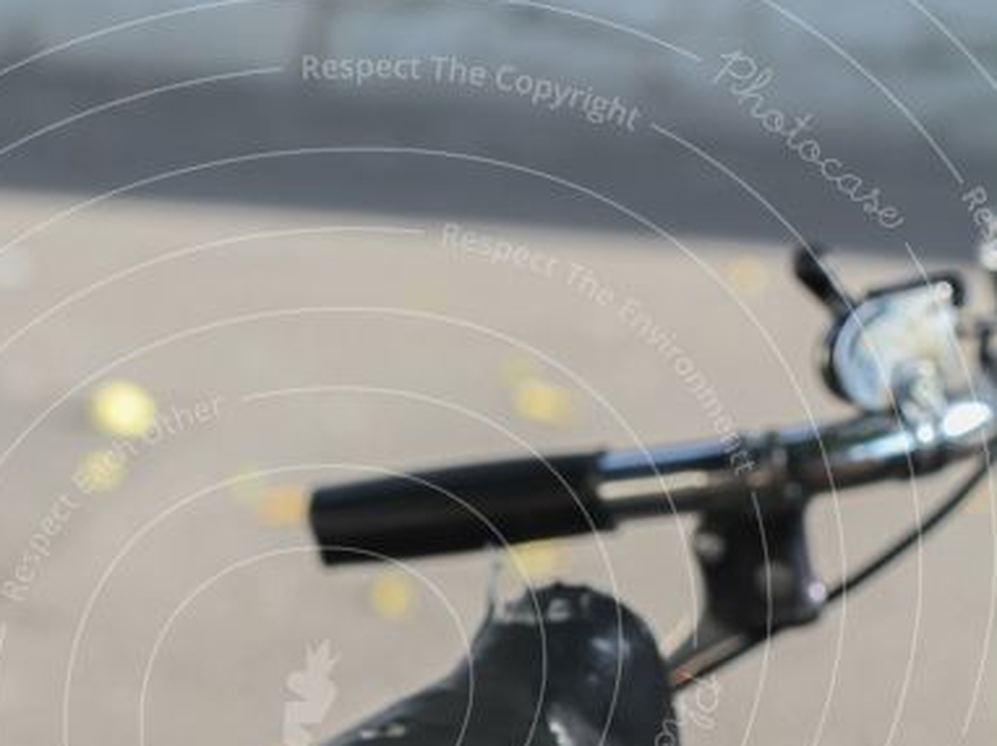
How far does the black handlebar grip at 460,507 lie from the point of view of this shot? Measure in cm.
~124.5 cm

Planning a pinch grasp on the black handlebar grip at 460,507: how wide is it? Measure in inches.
~1.1 in

